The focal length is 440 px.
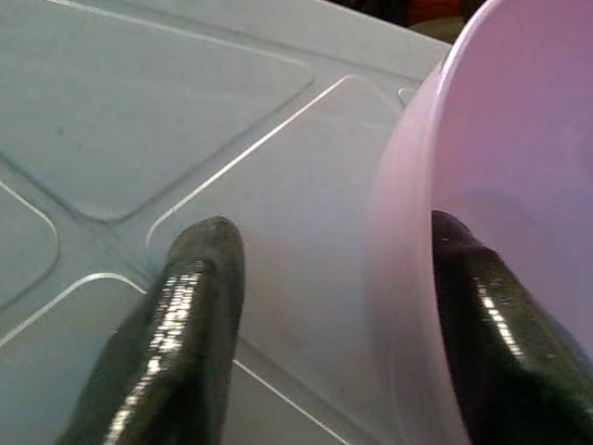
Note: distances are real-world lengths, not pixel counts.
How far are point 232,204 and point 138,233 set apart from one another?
2.4 centimetres

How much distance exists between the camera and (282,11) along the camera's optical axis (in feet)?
0.461

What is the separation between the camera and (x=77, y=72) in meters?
0.101

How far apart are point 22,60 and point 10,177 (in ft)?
0.092

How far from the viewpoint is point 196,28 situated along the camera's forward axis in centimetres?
12.2

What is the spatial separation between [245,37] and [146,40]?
30mm

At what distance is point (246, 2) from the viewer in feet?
0.438

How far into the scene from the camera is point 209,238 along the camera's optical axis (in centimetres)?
9.6

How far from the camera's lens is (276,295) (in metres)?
0.107

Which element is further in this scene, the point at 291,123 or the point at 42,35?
the point at 291,123

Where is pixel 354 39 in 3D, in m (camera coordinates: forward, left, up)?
(0.154, -0.020, 0.065)

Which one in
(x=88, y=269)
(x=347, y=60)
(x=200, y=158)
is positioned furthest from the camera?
(x=347, y=60)

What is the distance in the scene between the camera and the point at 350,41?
0.503ft

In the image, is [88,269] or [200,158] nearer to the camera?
[88,269]

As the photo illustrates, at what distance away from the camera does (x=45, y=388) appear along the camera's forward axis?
0.260 ft

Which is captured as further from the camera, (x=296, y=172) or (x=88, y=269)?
(x=296, y=172)

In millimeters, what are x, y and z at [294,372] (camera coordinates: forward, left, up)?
(104, 1, -35)

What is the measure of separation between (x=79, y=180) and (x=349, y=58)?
0.322 ft

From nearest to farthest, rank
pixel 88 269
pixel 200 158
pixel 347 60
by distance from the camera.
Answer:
pixel 88 269 < pixel 200 158 < pixel 347 60

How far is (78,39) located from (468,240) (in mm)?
98

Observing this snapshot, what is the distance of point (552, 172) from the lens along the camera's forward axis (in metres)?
0.142

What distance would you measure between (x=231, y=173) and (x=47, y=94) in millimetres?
45

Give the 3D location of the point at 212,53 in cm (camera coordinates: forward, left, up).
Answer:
(12.2, 2.4, 4.8)
